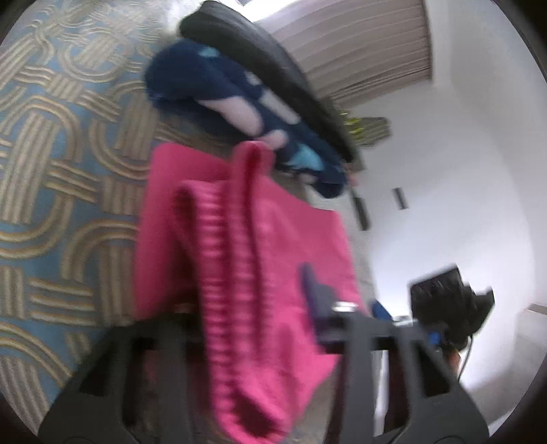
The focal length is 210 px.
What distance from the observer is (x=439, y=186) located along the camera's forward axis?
1.67 m

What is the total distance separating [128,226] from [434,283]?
347 mm

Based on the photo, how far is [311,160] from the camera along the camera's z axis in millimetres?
231

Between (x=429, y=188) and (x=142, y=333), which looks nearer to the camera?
(x=142, y=333)

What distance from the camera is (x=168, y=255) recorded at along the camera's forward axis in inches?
4.25

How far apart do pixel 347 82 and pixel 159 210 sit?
2646 millimetres

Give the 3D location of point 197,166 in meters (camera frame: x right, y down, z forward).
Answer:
(-0.048, -0.037, 0.144)

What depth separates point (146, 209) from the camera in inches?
4.16

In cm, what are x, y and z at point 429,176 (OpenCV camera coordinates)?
(181.1, -44.5, 175.3)

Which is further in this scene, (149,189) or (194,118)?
(194,118)

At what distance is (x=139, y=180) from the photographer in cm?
10.6

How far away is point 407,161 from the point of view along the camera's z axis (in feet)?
6.31

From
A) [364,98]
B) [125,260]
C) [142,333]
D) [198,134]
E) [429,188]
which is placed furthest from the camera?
[364,98]

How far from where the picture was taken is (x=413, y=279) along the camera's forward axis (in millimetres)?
1680

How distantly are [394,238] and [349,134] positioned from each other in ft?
4.05

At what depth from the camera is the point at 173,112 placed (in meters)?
0.14

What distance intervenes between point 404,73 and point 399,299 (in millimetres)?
2682

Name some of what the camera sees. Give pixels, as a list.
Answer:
- pink pants (246, 259)
- patterned bedspread (51, 170)
